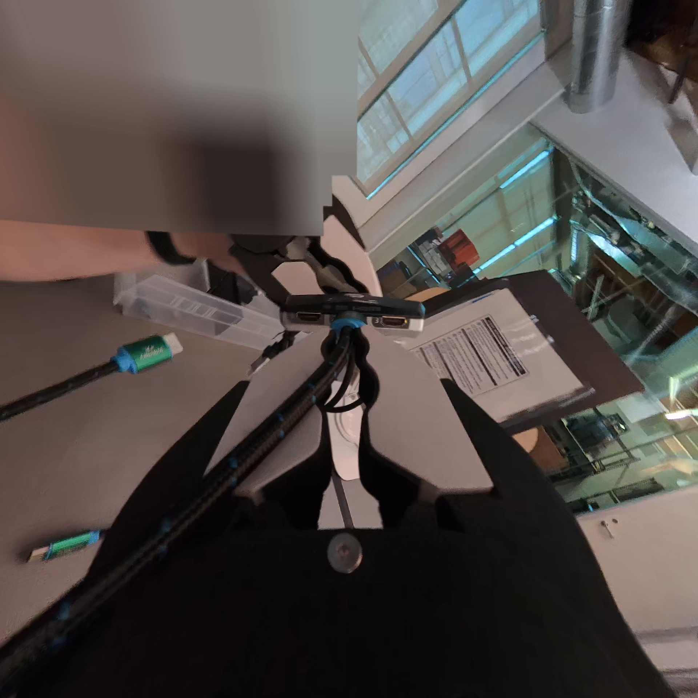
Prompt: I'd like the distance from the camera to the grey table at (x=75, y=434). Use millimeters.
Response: 290 mm.

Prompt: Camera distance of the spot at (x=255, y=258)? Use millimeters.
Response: 221 mm.

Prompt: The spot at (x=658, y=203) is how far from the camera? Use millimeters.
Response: 2169 mm.

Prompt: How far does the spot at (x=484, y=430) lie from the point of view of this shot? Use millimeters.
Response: 78 mm.

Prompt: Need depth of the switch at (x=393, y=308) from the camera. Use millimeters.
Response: 190 mm.

